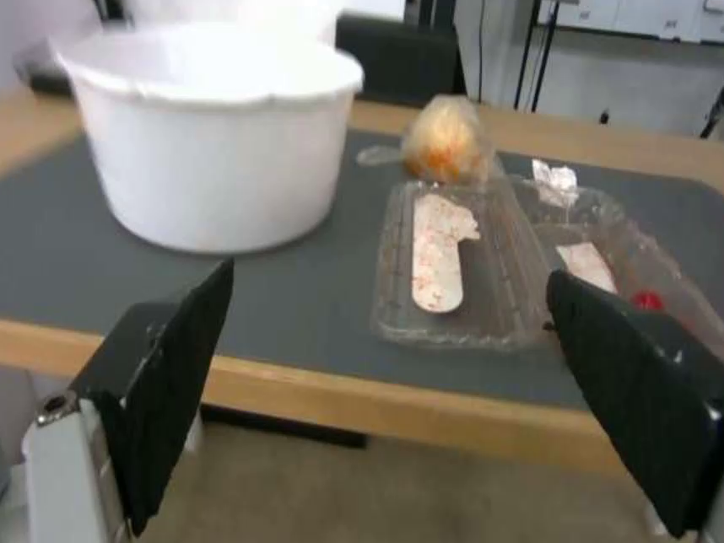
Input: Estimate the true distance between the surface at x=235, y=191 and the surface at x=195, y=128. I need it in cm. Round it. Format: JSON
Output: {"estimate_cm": 4}
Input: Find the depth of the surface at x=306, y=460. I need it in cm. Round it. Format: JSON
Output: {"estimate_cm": 117}
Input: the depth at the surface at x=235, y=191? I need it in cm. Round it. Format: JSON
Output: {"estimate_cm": 27}
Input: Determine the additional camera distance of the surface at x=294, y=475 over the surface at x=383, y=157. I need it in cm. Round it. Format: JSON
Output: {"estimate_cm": 66}
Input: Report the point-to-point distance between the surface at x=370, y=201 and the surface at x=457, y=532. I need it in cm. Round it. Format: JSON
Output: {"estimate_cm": 90}
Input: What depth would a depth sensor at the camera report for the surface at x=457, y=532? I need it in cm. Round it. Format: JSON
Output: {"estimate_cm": 105}
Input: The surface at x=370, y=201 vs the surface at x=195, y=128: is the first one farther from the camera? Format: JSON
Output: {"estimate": true}
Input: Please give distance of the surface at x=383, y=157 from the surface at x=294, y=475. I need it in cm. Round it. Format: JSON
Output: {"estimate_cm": 87}
